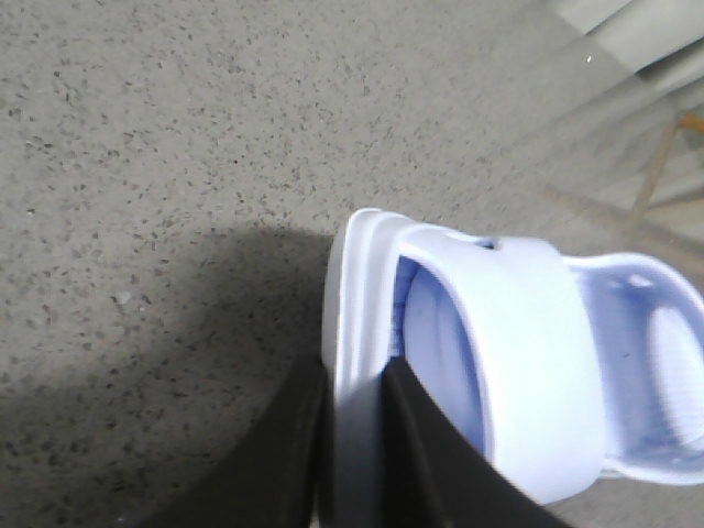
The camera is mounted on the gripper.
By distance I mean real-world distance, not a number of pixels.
distance from the spot at <282, 284> to the spot at <602, 362> is roughly 12.4 cm
The vector from the spot at <655, 220> to the spot at <285, 273> has a length of 51.8 cm.
The spot at <285, 273> is at a depth of 22.1 cm.
